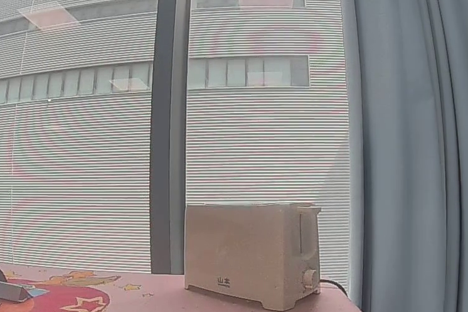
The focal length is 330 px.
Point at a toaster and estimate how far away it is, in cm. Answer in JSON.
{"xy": [251, 251], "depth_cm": 49.9}
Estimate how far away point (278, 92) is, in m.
1.052
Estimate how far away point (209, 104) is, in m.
1.057
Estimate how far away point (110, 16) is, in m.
1.091
